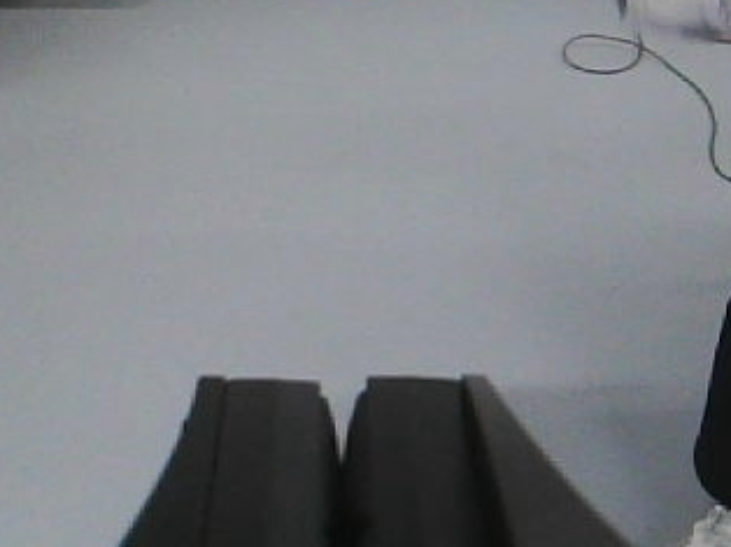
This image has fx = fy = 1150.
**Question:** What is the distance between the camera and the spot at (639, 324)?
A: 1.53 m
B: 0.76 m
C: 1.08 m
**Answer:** A: 1.53 m

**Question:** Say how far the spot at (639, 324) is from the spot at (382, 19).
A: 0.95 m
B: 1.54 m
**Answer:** A: 0.95 m

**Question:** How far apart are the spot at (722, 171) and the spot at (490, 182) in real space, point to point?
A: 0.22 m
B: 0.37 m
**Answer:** B: 0.37 m

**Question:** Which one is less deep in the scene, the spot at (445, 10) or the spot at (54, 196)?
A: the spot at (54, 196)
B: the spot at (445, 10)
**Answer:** A: the spot at (54, 196)

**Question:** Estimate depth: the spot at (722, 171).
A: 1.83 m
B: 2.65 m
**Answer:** A: 1.83 m

